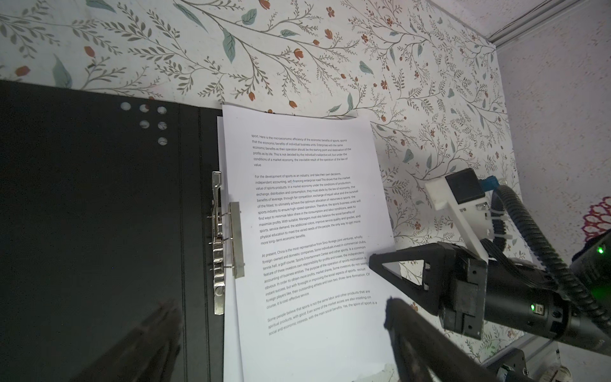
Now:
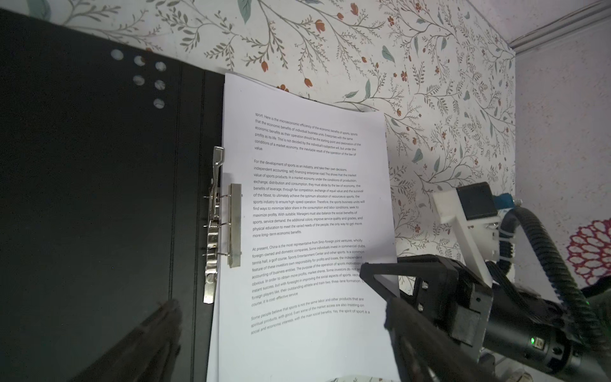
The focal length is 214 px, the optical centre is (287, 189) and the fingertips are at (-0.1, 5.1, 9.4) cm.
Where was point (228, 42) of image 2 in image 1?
[217, 81]
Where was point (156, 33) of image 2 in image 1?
[156, 83]
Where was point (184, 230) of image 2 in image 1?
[192, 248]
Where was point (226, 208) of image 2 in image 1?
[228, 224]
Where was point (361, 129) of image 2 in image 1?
[349, 134]
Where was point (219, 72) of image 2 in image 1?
[211, 107]
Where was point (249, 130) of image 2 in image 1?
[248, 150]
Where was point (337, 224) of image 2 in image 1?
[338, 224]
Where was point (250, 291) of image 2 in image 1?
[263, 294]
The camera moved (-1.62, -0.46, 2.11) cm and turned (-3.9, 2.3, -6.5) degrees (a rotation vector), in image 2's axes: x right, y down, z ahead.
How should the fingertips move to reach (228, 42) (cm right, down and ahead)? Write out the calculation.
Match in image 1: (217, 81)
Lens distortion: small, but non-square pixels can throw off triangulation
Depth: about 21.3 cm
Right of the camera: about -5.9 cm
Down from the camera: about -13.7 cm
Offset = (right, down, depth) - fingertips = (-5.9, -13.7, 21.3) - (-0.1, 5.1, 9.4) = (-5.8, -18.8, 11.9) cm
Between the fingers? no
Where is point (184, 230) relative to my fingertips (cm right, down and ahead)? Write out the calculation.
Match in image 1: (192, 248)
Lens distortion: small
With the camera's turn undone = (192, 248) rotated by (3.9, -2.3, 6.5) degrees = (178, 222)
Disparity in y = 222 - 230 = -8 px, too small to triangulate
Depth: about 18.8 cm
Right of the camera: about -9.0 cm
Down from the camera: about 3.3 cm
Offset = (right, down, depth) - fingertips = (-9.0, 3.3, 18.8) - (-0.1, 5.1, 9.4) = (-8.9, -1.8, 9.4) cm
Between the fingers? no
